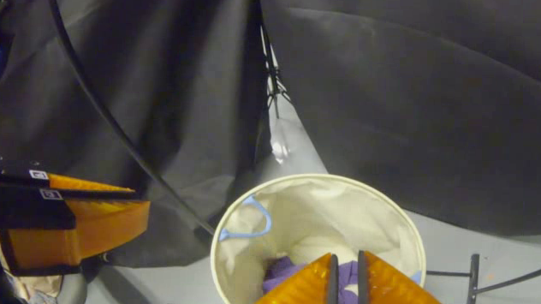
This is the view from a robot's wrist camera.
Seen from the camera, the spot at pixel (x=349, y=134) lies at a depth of 67.8 centimeters.
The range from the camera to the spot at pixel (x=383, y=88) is 52.8 centimeters.
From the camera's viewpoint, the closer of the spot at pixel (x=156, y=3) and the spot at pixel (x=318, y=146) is the spot at pixel (x=156, y=3).
